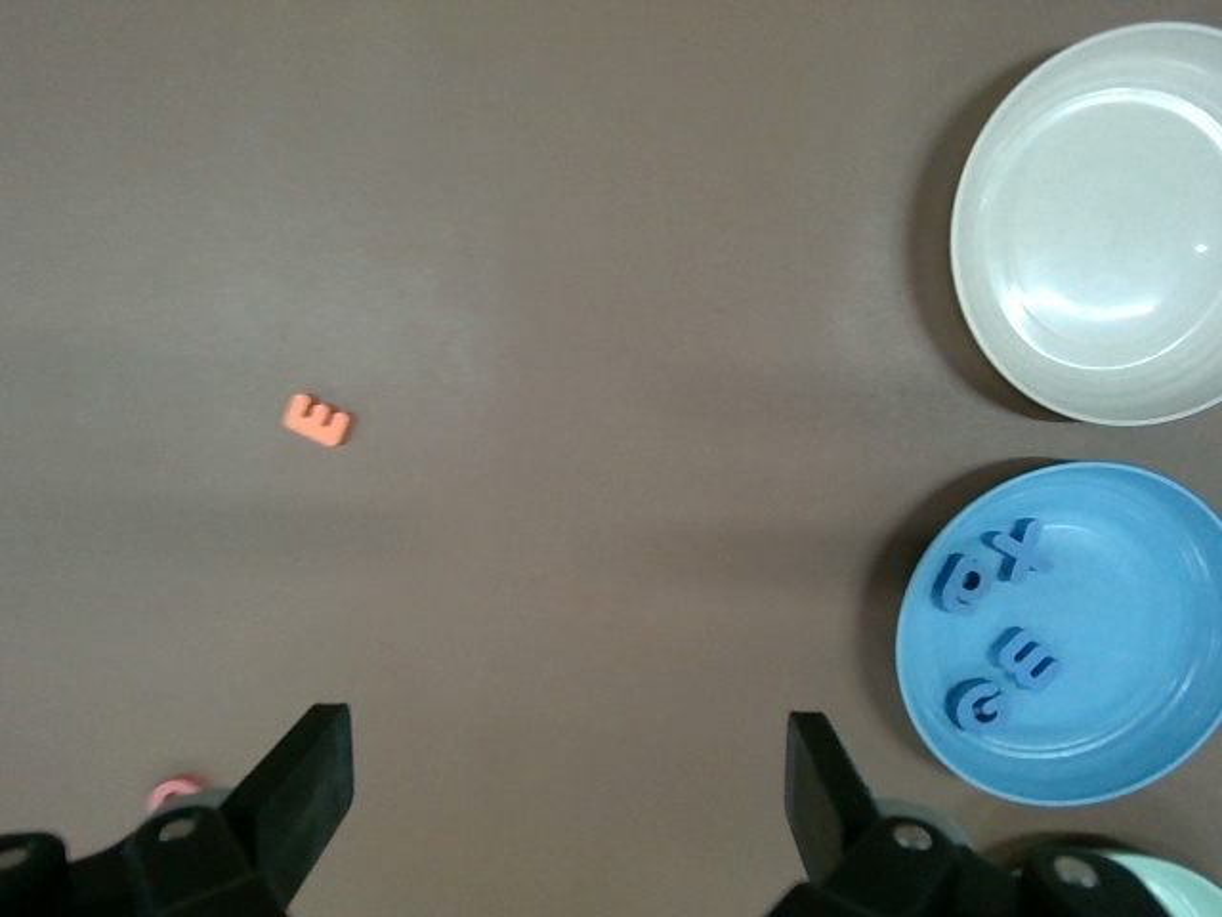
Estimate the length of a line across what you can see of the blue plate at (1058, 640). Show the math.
Real span ≈ 19.4 cm
Opposite edges: (1059, 467), (1059, 805)
Span in the image = 805 − 467 = 338 px
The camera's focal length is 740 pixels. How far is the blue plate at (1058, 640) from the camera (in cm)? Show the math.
Depth = focal length × real span ÷ span in the image = 740 × 19.4 ÷ 338 = 42.5 cm
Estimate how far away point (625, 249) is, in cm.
39.9
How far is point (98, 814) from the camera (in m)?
0.444
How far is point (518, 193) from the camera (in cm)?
39.5
